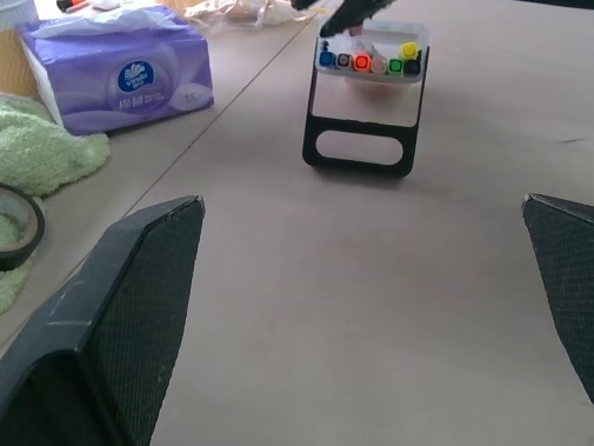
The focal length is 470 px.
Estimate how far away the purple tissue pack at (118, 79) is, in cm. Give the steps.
True size ≈ 8.3 cm
Edge pixels: (109, 12), (125, 126)
Apparent size = sqrt((125 - 109)^2 + (126 - 12)^2) = 115 px
Depth = focal length * true size / apparent size = 470 * 8.3 / 115 = 33.9 cm
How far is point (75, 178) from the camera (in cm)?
31.2
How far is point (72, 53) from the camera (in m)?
0.308
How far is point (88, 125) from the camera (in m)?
0.330
